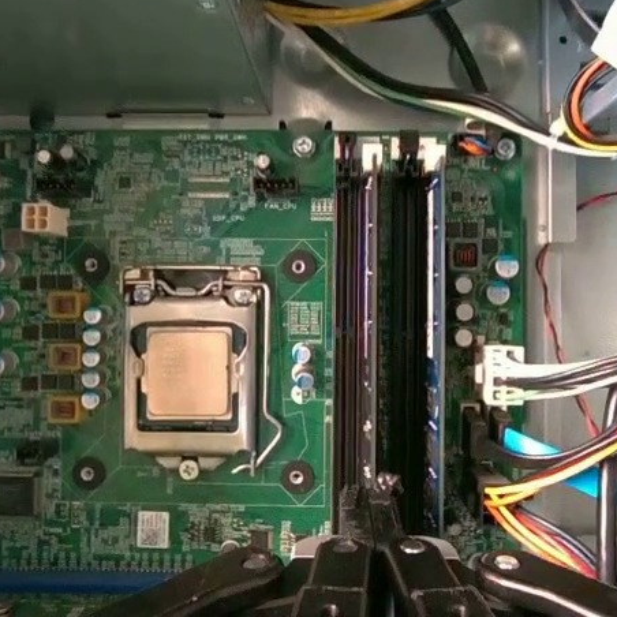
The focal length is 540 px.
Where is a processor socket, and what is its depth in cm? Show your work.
Location: (191, 367)
Edges: (195, 268), (195, 457)
Size in pixels = 457 - 268 = 189 px
Real size ≈ 6.7 cm
Distance = focal length × real size / size in pixels = 540 × 6.7 / 189 = 19.1 cm
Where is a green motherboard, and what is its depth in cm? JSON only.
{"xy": [21, 412], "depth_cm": 19.5}
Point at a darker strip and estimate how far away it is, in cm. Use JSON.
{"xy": [361, 329], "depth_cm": 18.5}
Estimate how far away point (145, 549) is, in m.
0.193
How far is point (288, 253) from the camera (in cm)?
19.6
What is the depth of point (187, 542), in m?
0.193
